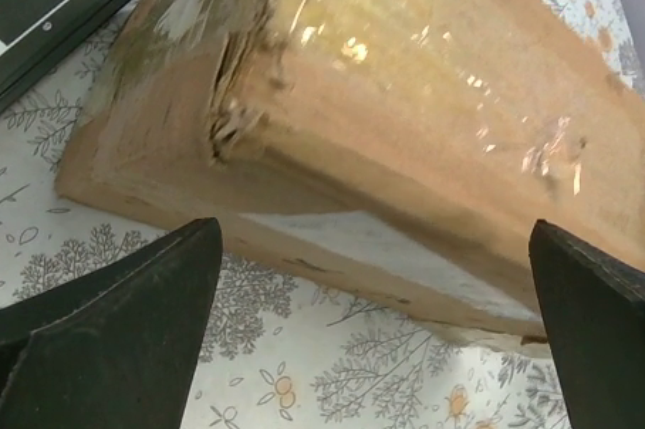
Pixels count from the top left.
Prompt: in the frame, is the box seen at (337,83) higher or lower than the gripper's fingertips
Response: higher

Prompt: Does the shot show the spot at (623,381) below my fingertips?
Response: yes

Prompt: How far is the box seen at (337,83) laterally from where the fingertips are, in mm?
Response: 9 left

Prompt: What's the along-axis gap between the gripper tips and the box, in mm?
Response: 14

